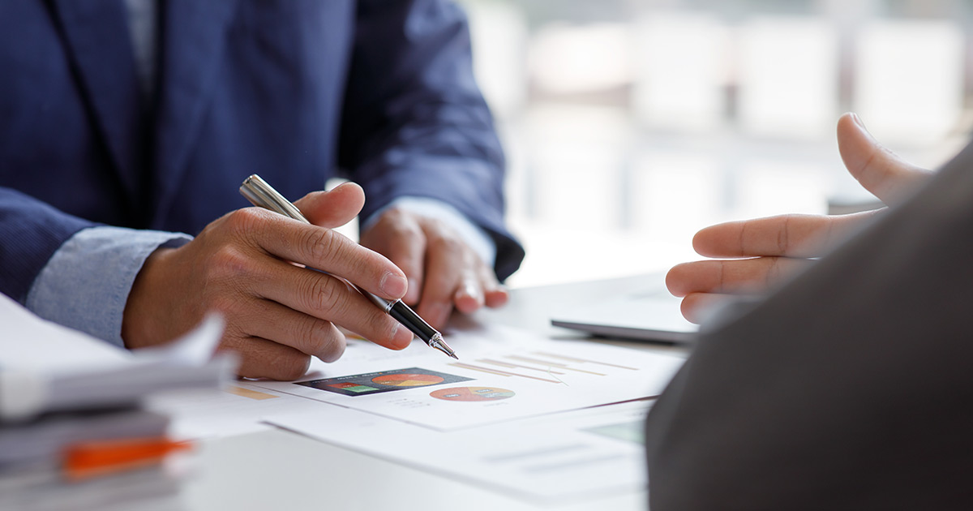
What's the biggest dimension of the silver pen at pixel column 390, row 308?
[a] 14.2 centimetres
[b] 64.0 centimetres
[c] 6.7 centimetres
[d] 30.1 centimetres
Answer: [a]
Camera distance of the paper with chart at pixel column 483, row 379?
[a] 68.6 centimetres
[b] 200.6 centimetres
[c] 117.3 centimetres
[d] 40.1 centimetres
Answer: [a]
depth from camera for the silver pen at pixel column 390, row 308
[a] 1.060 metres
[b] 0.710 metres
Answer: [b]
